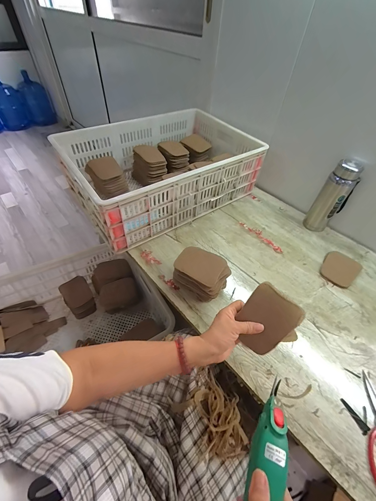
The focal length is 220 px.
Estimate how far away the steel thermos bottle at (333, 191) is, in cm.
69.4
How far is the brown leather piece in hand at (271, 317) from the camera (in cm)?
40.3
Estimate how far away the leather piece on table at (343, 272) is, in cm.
64.3
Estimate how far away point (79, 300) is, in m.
0.83
